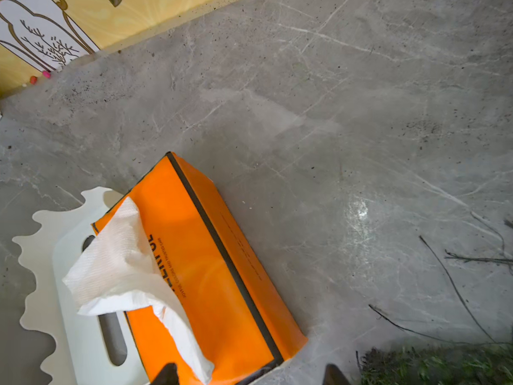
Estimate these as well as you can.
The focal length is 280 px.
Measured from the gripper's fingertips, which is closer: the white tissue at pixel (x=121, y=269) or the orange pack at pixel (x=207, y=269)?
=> The orange pack.
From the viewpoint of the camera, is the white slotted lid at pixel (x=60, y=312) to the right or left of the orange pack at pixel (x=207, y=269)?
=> Left.
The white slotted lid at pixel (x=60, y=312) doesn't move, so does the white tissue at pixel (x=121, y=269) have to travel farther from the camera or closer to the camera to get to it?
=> Farther.
